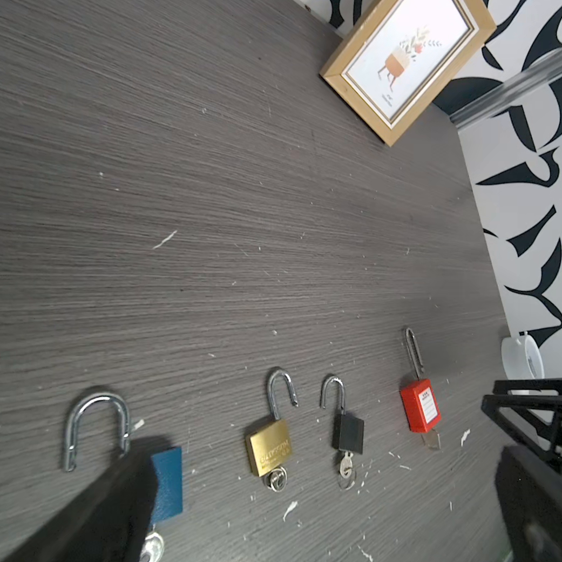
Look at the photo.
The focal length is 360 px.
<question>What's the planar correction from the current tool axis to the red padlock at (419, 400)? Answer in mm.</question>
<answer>Right by 112 mm and down by 222 mm</answer>
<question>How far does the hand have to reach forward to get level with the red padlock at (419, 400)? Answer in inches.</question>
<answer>9.3 in</answer>
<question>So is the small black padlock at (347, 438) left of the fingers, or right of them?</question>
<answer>Right</answer>
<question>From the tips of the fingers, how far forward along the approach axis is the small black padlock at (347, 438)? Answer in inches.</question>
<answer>6.5 in</answer>
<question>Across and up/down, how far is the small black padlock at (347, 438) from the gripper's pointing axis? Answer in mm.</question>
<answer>Right by 26 mm and down by 191 mm</answer>
